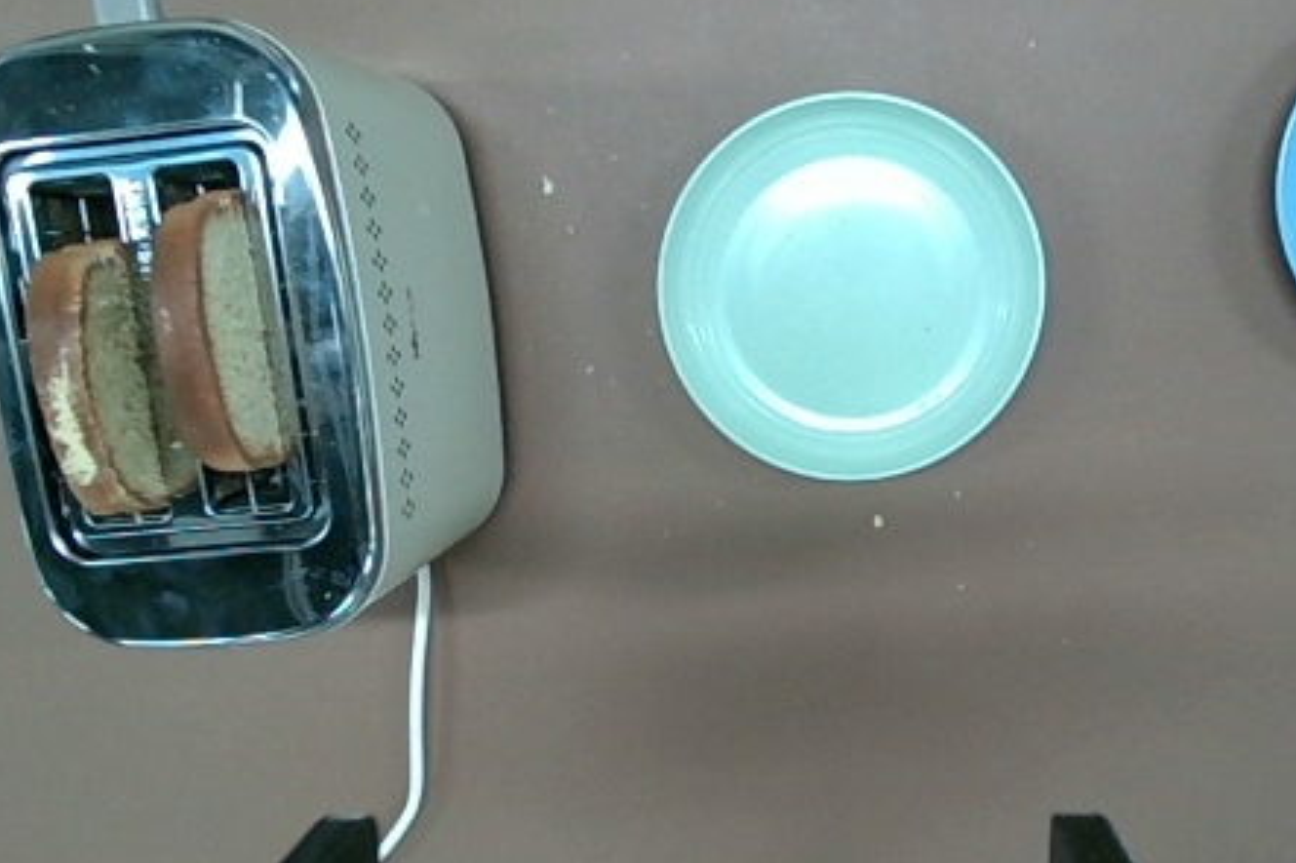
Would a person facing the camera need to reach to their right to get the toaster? yes
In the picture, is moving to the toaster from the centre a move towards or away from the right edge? away from
